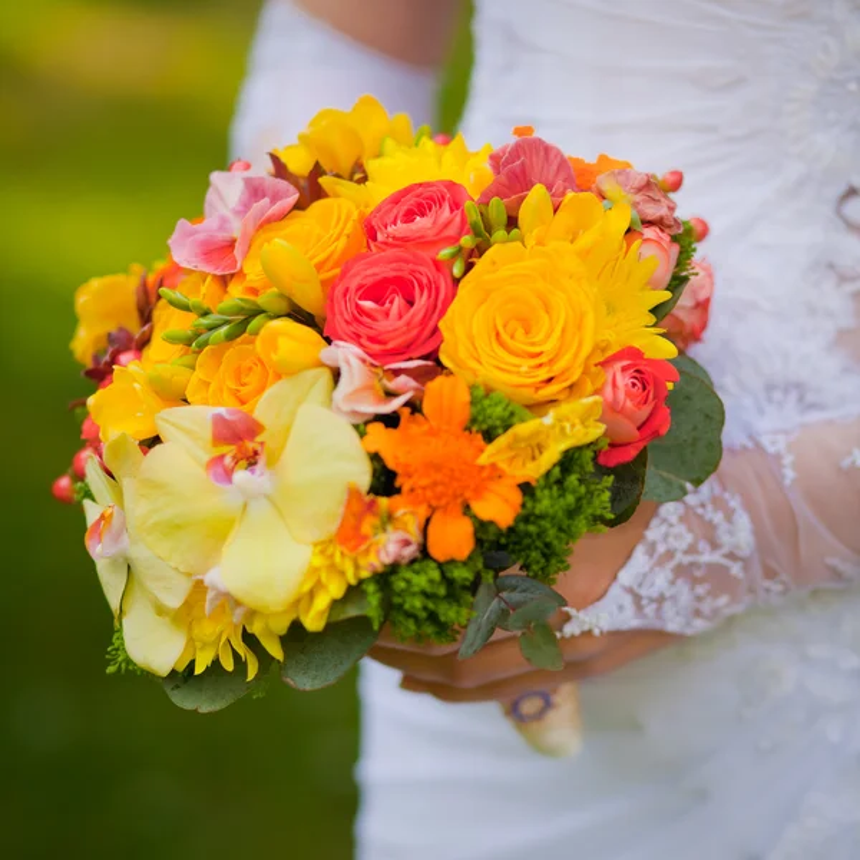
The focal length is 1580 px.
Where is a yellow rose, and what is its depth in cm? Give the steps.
Location: (523, 327)
Endpoints: (462, 281), (598, 381)
Apparent size = sqrt((598 - 462)^2 + (381 - 281)^2) = 169 px
True size: about 5.8 cm
Distance = focal length * true size / apparent size = 1580 * 5.8 / 169 = 54.2 cm
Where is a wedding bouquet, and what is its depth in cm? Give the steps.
Location: (381, 402)
Endpoints: (95, 562), (703, 224)
Apparent size = sqrt((703 - 95)^2 + (562 - 224)^2) = 696 px
True size: about 24.5 cm
Distance = focal length * true size / apparent size = 1580 * 24.5 / 696 = 55.6 cm
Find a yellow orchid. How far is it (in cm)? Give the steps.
Location: (251, 489)
Endpoints: (171, 564), (334, 414)
Apparent size = sqrt((334 - 171)^2 + (564 - 414)^2) = 222 px
True size: about 7.6 cm
Distance = focal length * true size / apparent size = 1580 * 7.6 / 222 = 54.1 cm
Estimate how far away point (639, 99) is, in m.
0.780
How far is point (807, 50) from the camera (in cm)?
73.7
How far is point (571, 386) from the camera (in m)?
0.552
